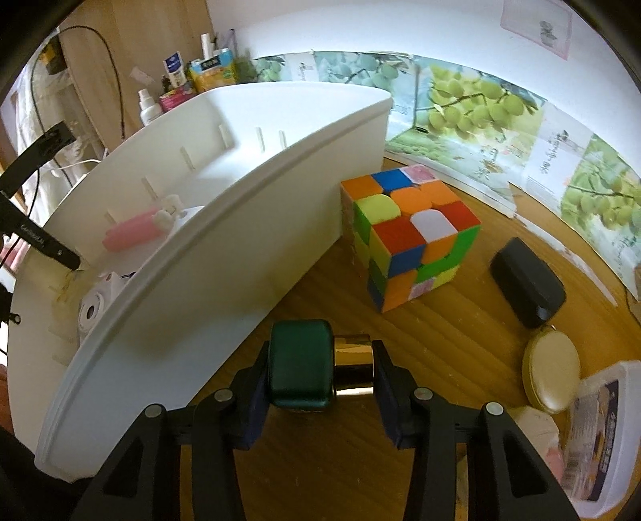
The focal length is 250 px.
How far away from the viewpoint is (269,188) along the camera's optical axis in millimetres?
89

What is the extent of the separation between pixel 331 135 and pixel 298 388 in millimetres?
108

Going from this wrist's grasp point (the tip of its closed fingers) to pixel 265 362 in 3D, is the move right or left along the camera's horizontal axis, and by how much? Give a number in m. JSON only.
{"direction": "left", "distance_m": 0.025}

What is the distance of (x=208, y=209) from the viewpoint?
72mm

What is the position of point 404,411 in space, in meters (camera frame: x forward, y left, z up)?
(0.066, -0.025, -0.040)

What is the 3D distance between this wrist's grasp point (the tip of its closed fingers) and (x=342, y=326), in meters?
0.02

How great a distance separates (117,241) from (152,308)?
0.21 meters

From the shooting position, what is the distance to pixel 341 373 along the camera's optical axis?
9.1cm

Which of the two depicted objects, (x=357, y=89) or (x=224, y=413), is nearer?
(x=224, y=413)

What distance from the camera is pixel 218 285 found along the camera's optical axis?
3.75 inches

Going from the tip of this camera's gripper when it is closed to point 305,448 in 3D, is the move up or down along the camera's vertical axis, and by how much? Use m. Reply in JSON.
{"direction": "down", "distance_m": 0.050}

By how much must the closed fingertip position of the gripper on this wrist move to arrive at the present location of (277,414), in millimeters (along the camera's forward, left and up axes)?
(-11, 27, -35)

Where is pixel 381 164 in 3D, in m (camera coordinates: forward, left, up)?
(0.153, -0.039, 0.081)

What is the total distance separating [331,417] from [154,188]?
0.30 metres

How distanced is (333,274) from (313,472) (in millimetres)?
120

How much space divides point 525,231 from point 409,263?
158 millimetres

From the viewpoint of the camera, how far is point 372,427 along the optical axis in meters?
0.11

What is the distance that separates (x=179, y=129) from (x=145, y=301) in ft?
0.87

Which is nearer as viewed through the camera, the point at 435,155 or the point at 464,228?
the point at 464,228

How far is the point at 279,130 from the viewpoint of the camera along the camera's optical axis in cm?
21.3

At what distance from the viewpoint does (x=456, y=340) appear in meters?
0.13

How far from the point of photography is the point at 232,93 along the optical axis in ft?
0.67

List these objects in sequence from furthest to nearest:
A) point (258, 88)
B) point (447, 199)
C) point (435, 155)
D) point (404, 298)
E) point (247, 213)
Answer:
point (435, 155)
point (258, 88)
point (404, 298)
point (447, 199)
point (247, 213)

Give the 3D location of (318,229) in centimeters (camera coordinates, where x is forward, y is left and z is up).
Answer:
(13.9, 0.3, 3.0)

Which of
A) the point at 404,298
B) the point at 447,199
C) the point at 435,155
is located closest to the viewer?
the point at 447,199

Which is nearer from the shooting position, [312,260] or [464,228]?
[464,228]

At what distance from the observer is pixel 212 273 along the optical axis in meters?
0.09
